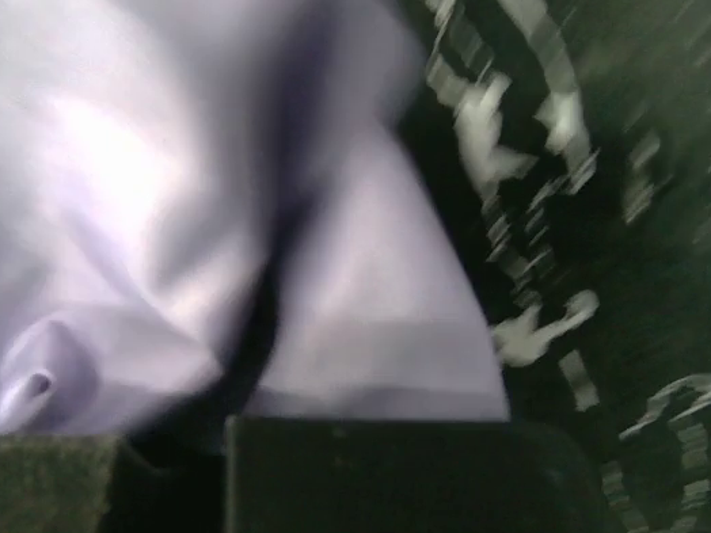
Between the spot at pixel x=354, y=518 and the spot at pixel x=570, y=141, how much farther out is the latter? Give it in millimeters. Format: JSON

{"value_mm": 64}

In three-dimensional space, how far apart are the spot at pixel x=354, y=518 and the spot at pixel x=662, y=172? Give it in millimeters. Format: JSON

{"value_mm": 79}

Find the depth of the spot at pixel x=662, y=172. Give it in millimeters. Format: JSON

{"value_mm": 92}

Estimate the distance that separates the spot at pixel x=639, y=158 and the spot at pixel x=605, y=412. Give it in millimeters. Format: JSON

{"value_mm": 47}

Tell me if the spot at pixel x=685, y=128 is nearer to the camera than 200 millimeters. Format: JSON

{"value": true}

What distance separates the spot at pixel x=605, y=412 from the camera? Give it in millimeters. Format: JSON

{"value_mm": 113}

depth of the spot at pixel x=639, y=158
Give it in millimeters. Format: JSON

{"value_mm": 92}

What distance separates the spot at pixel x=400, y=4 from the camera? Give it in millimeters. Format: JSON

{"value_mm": 98}

